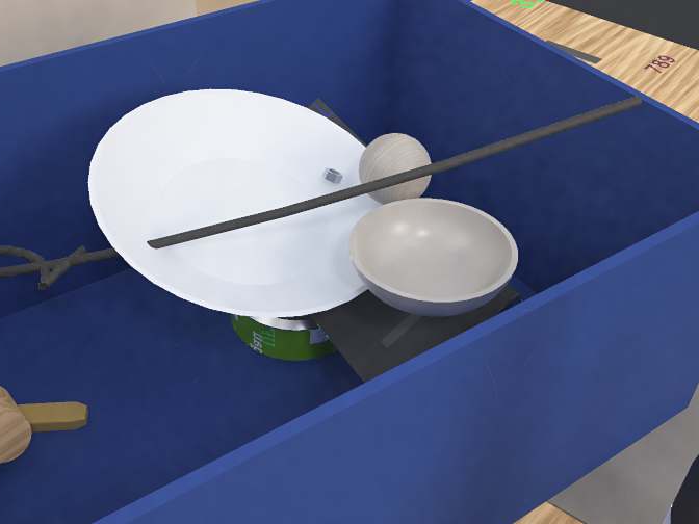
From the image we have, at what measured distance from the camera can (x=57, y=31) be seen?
2.791 feet

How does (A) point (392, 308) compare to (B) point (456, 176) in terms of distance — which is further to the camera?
(B) point (456, 176)

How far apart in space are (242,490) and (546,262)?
0.345 meters

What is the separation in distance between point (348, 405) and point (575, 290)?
113 millimetres

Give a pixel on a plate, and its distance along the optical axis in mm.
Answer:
[226, 178], 498 mm

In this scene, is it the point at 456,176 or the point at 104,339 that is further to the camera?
the point at 456,176

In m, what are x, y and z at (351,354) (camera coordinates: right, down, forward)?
(0.001, 0.049, 0.469)

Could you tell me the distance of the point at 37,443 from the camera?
1.596ft

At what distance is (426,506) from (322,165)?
0.698 feet

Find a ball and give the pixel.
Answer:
(391, 162)

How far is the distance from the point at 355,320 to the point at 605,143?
17.7 centimetres

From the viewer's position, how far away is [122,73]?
1.690 ft

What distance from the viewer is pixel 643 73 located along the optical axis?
86.6cm

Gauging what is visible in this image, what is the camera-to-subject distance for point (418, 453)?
13.96 inches

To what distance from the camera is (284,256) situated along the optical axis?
18.52 inches

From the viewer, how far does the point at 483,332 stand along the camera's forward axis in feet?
1.094

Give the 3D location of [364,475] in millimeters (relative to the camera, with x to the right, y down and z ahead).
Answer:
(6, 82, 337)

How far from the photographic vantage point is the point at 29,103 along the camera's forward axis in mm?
490
